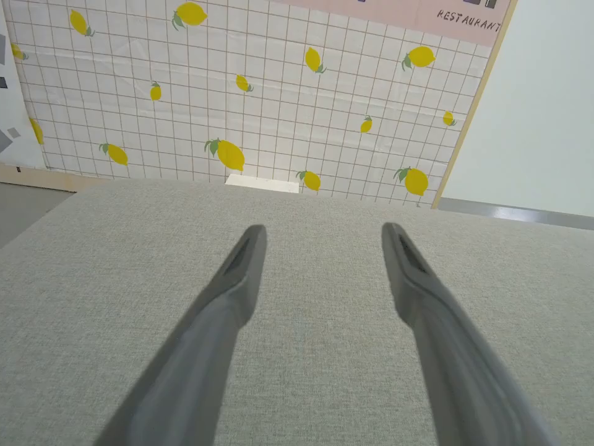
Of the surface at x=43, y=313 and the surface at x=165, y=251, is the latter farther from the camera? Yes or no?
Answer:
yes
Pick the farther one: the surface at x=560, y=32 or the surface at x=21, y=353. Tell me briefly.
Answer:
The surface at x=560, y=32 is further away.
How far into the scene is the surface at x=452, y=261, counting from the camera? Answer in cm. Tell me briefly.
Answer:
It's roughly 33.1 centimetres from the lens.
